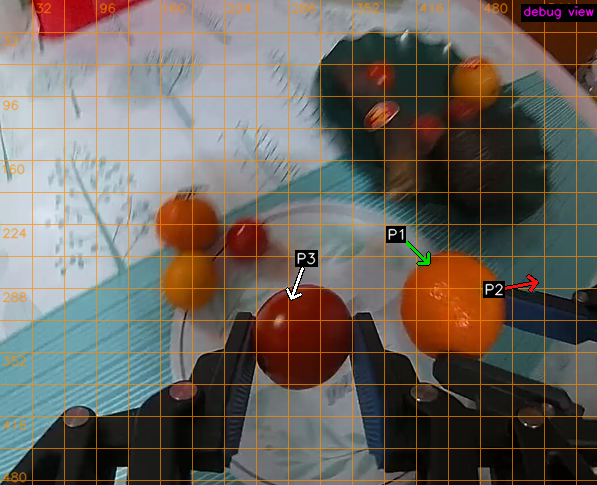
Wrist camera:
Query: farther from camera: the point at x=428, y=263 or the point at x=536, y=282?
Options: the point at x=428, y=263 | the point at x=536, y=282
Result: the point at x=536, y=282
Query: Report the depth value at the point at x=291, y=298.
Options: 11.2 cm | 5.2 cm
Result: 11.2 cm
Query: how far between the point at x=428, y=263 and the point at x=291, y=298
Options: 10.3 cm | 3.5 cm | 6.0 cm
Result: 6.0 cm
